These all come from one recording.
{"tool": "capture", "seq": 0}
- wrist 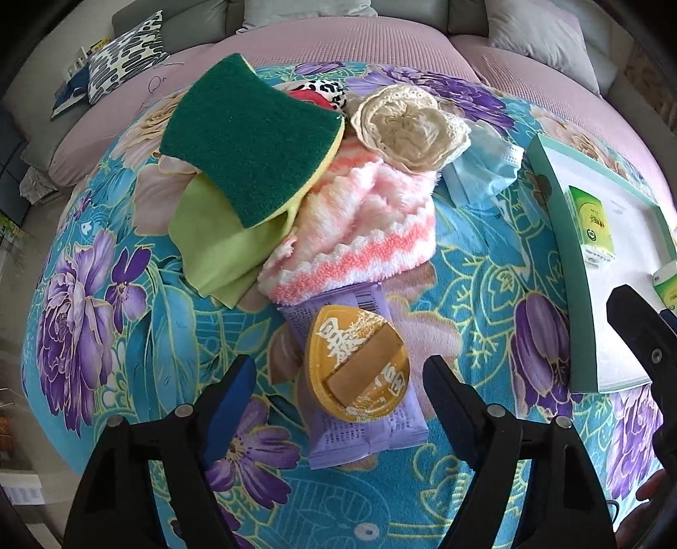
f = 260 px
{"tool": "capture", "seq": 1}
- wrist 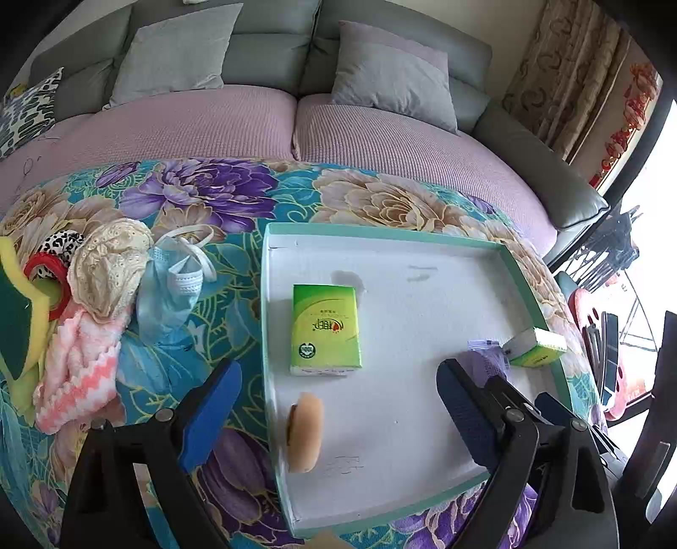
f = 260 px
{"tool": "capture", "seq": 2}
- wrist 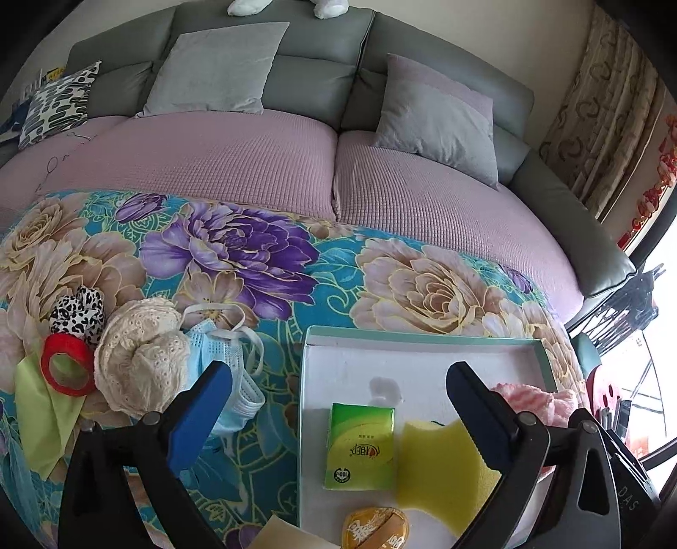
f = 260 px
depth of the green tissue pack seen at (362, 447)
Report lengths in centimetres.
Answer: 14.8
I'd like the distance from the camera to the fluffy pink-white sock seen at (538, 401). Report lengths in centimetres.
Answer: 16.4
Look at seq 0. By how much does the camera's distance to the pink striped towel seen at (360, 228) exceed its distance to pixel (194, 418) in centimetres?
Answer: 7.1
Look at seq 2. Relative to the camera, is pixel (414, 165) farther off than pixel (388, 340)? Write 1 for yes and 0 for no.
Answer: 1
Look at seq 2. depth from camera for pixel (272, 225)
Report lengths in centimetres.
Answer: 29.3
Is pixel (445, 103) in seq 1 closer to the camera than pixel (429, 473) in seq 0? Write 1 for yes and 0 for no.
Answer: 0
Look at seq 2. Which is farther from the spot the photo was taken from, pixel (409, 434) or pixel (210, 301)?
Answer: pixel (210, 301)
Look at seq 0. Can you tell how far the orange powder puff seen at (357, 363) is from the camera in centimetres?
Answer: 9.7
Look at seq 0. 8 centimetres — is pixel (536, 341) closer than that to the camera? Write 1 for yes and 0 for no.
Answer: 0
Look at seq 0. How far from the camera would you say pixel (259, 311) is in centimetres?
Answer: 15.1
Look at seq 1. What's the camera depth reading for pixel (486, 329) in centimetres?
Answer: 23.2
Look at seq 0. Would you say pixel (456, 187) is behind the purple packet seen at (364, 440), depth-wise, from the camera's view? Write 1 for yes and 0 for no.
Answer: 1
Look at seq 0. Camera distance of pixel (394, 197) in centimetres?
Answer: 14.0
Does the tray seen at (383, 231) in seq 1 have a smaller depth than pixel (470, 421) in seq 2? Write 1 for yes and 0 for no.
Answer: 0
